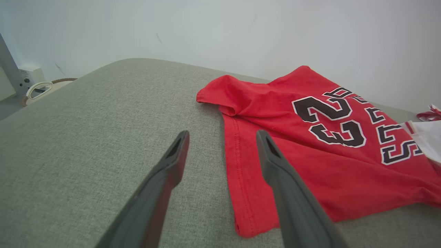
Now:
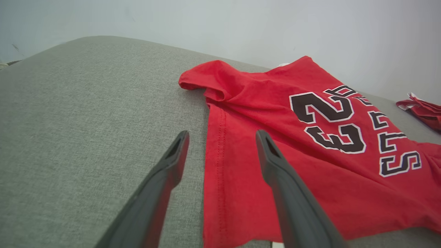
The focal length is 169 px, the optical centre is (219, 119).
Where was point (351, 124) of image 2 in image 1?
moved
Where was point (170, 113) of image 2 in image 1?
[205, 127]
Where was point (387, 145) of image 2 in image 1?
moved
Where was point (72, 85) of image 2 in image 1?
[123, 103]
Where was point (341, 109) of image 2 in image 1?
moved
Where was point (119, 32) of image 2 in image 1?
[149, 53]
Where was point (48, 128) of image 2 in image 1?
[109, 139]
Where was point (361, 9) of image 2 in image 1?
[378, 25]
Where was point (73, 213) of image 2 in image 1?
hidden
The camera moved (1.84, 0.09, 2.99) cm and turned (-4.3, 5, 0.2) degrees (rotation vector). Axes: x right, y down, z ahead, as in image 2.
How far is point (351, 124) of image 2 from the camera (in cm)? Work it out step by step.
Same point in image 1: it moved, so can't triangulate
Depth by eye ≈ 20.1 cm
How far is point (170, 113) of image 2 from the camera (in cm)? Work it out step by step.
Same point in image 1: (205, 127)
Lens distortion: small
Without the rotation = (205, 127) rotated by (4.3, -5, -0.2) degrees = (190, 114)
Parallax in x = 190 − 170 = 20 px
Pixels from centre = 190 − 219 = -29 px
Depth = (focal length × move right − pixels from centre × move ahead) / parallax = (169 × 1.84 − (-29) × 2.99) / 20 = (310.96 − (-86.71)) / 20 = 397.67 / 20 = 19.9 cm
